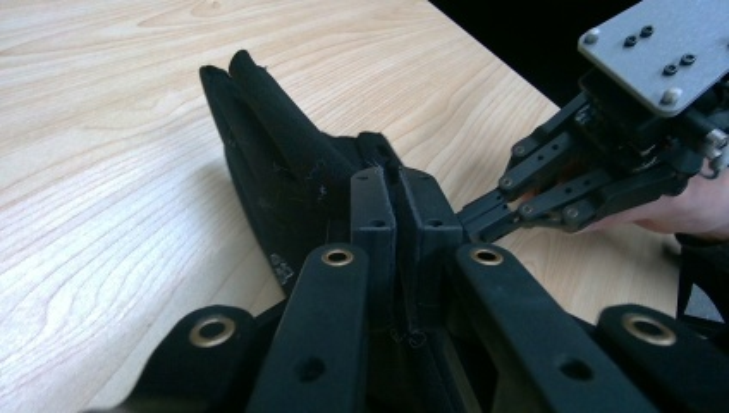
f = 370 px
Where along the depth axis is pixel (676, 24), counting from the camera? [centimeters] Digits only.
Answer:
16
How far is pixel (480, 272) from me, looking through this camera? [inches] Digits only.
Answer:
3
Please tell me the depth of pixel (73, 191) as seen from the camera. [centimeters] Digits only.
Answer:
17
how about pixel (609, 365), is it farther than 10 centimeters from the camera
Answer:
no
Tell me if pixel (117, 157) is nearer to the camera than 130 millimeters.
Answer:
no
